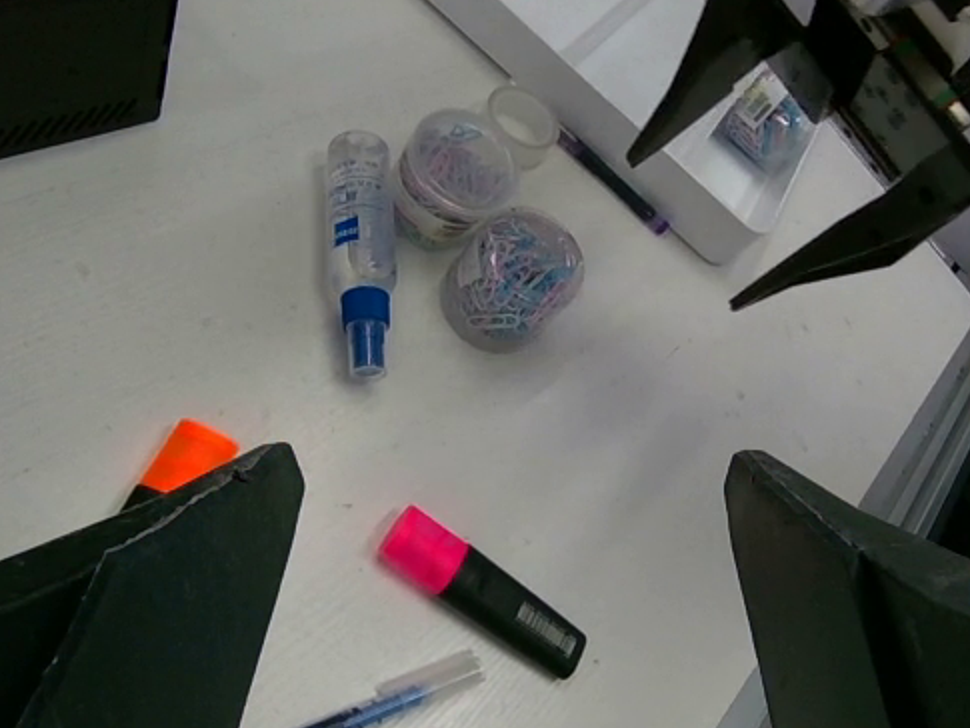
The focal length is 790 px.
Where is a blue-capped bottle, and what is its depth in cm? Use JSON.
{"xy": [359, 201], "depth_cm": 38.1}
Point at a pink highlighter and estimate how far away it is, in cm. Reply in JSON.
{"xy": [439, 561], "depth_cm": 33.9}
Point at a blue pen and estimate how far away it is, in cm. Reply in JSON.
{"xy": [439, 681], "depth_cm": 33.3}
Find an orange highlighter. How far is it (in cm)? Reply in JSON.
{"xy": [195, 451], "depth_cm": 30.9}
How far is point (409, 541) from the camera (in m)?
0.337
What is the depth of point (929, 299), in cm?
66.3
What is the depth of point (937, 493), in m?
0.544
